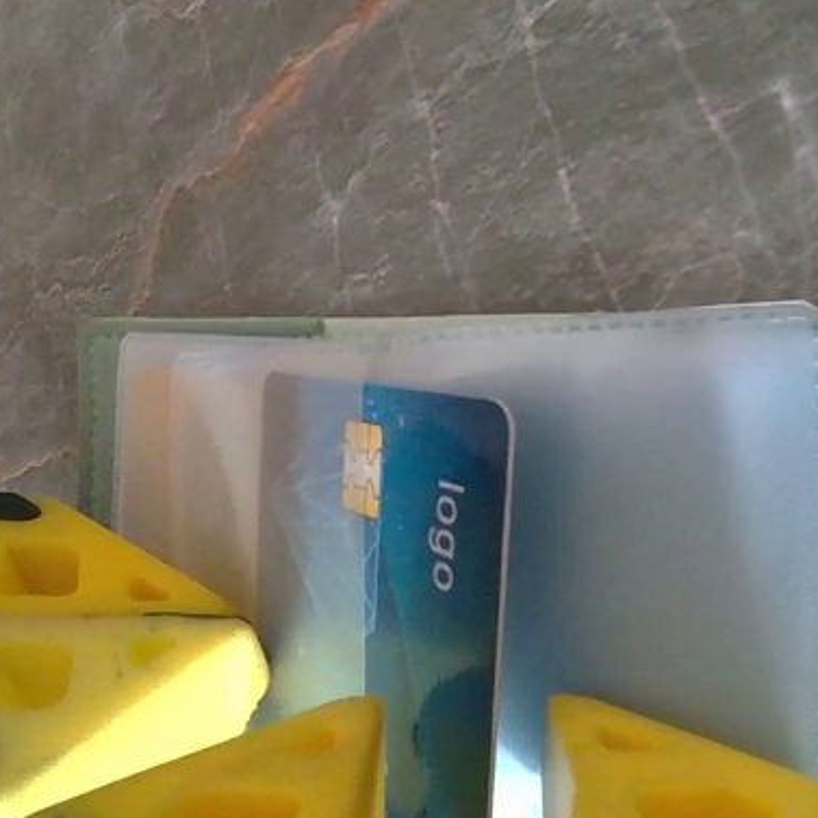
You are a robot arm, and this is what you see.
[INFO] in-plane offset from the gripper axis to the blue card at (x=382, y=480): Left 10 millimetres; up 23 millimetres.
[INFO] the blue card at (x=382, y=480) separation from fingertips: 30 millimetres.
